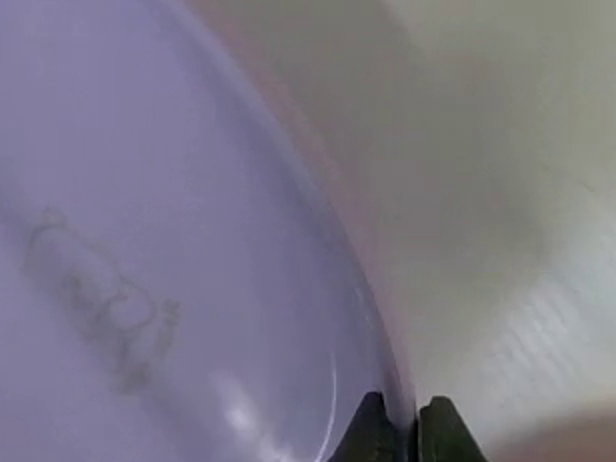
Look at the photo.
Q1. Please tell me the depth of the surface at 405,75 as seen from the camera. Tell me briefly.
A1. Measured from the camera, the surface at 405,75 is 204 mm away.

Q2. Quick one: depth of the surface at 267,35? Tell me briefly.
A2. The surface at 267,35 lies at roughly 217 mm from the camera.

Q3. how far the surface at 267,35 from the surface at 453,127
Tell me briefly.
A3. Taking depth into account, the surface at 267,35 and the surface at 453,127 are 56 mm apart.

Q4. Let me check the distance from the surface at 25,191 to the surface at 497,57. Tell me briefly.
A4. The distance from the surface at 25,191 to the surface at 497,57 is 115 mm.

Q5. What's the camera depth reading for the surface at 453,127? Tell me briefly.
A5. The z-distance from the camera to the surface at 453,127 is 202 mm.

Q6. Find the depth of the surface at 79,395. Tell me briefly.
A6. The z-distance from the camera to the surface at 79,395 is 205 mm.

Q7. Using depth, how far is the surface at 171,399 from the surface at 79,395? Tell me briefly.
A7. distance from the surface at 171,399 to the surface at 79,395 is roughly 28 mm

